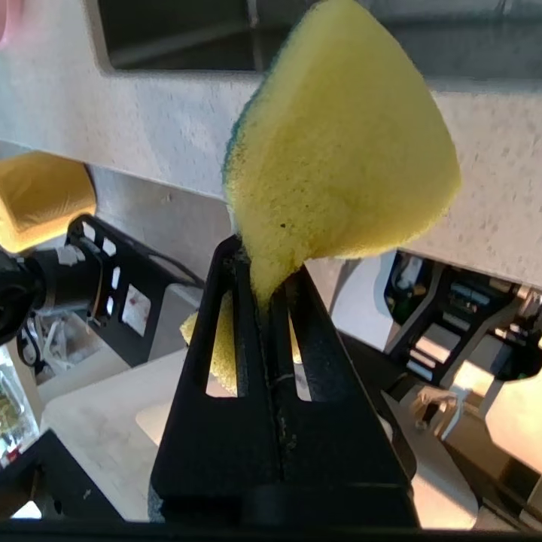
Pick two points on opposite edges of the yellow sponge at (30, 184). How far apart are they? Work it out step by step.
Actual size: about 40.3 cm
Edges: (18, 155), (51, 237)
Size in the image = sqrt((51 - 18)^2 + (237 - 155)^2) = 88 px
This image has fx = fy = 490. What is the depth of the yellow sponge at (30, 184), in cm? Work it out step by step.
Depth = focal length * actual size / size in the image = 490 * 40.3 / 88 = 224.4 cm
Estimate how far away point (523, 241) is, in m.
0.25
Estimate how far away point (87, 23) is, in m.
0.46
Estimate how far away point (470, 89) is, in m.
0.25
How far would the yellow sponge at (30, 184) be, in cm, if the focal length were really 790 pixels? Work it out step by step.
Depth = focal length * actual size / size in the image = 790 * 40.3 / 88 = 361.8 cm
